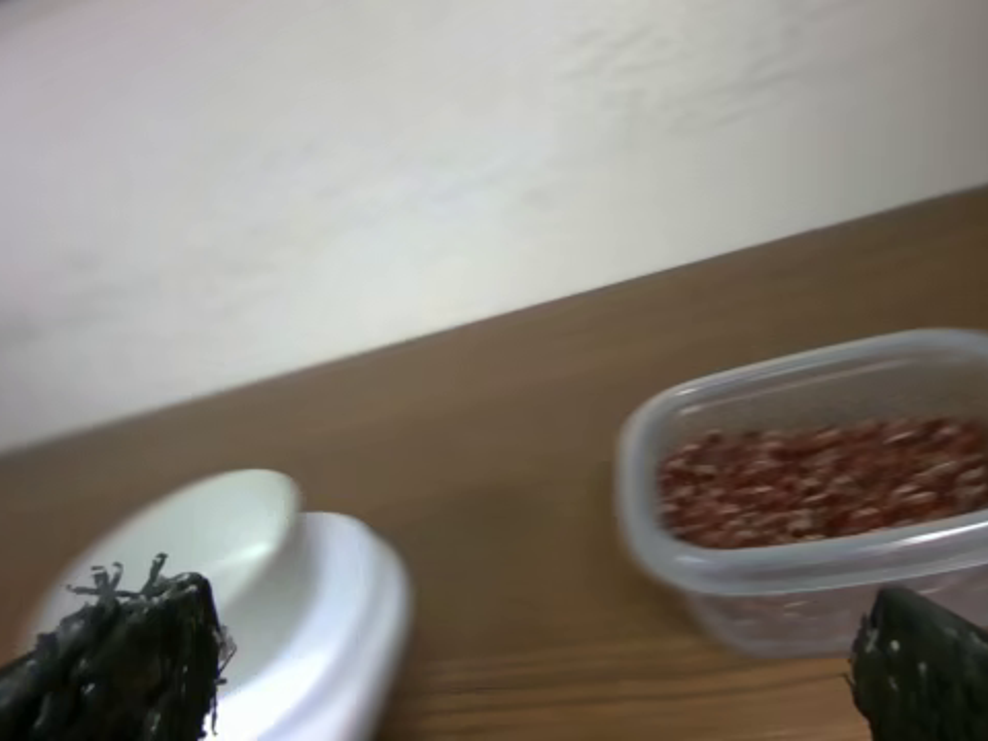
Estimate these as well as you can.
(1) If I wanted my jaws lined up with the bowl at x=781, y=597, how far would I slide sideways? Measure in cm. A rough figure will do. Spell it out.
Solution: Right eight centimetres
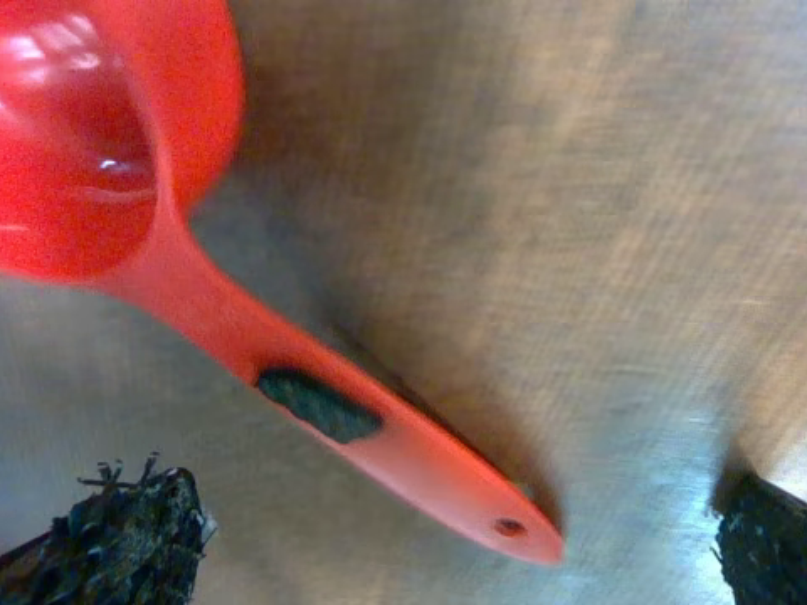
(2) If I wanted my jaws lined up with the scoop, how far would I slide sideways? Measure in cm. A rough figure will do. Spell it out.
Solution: Left five centimetres
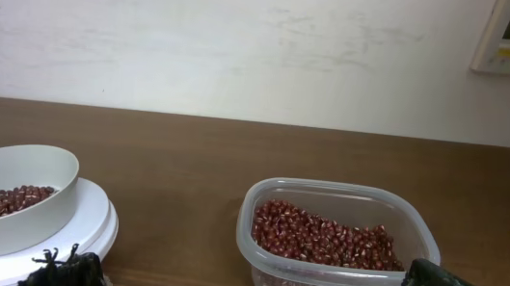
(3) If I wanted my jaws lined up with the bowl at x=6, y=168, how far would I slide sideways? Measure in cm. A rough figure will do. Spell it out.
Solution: Left twenty-five centimetres
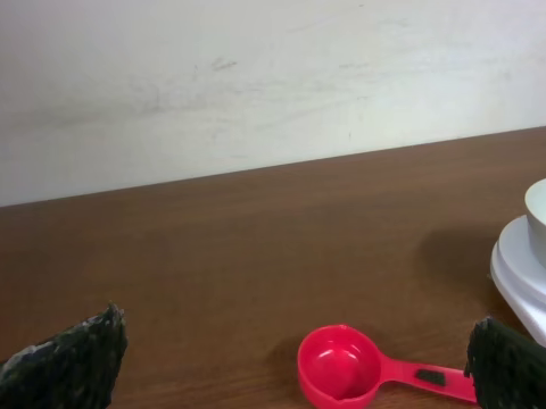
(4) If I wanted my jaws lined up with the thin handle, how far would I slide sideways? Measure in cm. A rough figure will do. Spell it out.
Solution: Right ten centimetres
